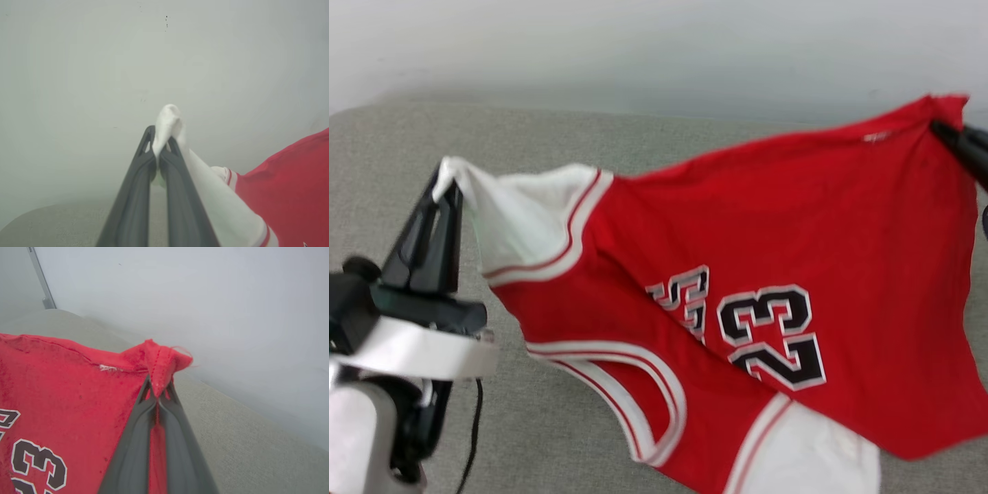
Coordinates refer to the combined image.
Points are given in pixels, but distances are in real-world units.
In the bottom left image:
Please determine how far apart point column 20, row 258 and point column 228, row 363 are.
About 111 centimetres.

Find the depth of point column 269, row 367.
Maybe 47 centimetres.

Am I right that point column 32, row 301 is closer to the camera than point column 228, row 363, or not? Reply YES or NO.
NO

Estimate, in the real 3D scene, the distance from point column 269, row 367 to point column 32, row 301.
122 centimetres or so.

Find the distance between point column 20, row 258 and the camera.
Roughly 77 centimetres.

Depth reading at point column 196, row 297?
The depth is 48 centimetres.

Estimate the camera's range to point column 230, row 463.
I'd estimate 29 centimetres.

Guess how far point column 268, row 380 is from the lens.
I'd say 50 centimetres.

